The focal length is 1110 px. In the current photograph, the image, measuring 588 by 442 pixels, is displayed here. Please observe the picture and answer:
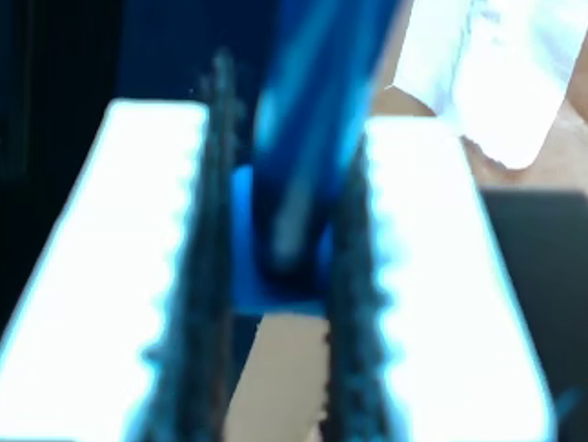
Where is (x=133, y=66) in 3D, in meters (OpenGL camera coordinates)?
(-0.060, 0.058, -0.412)

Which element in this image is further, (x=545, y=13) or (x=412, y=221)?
(x=545, y=13)

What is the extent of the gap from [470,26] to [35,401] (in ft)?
0.743

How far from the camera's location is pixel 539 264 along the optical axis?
8.5 centimetres

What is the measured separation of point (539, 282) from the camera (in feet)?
0.271

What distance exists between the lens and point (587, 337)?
76 mm

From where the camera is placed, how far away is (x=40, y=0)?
1.236 feet

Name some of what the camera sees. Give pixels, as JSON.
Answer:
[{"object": "cable", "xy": [324, 53]}]

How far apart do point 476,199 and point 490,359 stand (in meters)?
0.022

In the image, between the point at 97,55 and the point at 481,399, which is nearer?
the point at 481,399

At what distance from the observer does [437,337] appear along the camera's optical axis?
0.246 feet

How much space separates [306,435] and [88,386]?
290 mm

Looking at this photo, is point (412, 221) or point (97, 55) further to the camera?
point (97, 55)

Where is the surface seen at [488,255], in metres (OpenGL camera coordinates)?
(0.015, -0.003, -0.084)

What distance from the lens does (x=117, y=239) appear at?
85mm

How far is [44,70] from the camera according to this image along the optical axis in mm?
396

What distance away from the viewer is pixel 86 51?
402 millimetres

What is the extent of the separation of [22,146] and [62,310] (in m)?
0.353
